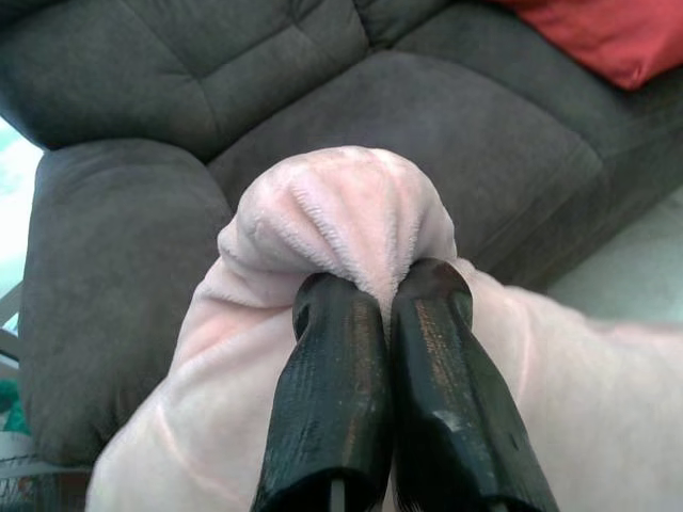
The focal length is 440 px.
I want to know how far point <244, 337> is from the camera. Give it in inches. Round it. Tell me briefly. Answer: Along the camera's viewing axis, point <244, 337> is 5 inches out.
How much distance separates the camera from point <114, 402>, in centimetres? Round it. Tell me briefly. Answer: From the lens, point <114, 402> is about 38 centimetres away.
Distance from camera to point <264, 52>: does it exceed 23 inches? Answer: Yes.
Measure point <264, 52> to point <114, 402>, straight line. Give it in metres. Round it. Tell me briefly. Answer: distance from point <264, 52> to point <114, 402> is roughly 0.67 metres
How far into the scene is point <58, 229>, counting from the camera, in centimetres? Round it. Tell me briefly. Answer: From the viewpoint of this photo, point <58, 229> is 55 centimetres away.
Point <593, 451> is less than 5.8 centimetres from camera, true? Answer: No.
